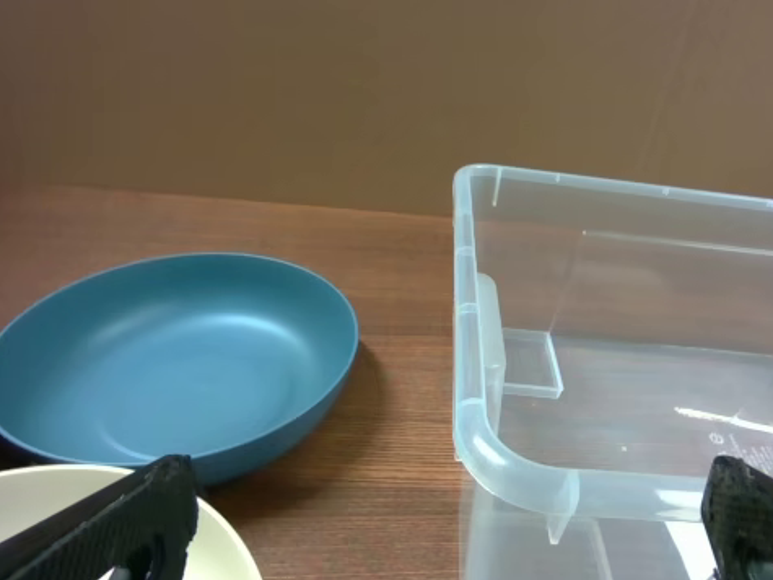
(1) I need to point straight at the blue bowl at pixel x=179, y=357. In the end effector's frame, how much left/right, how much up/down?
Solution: left: 7.4 in, then down: 4.9 in
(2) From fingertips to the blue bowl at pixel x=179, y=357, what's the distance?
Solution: 12.7 in
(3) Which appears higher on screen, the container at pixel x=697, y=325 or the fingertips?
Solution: the container at pixel x=697, y=325
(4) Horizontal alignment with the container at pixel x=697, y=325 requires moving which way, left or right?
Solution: right
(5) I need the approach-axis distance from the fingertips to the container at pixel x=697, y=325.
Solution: 11.9 in
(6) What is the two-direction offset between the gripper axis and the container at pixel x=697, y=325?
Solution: right: 7.8 in, then down: 5.4 in
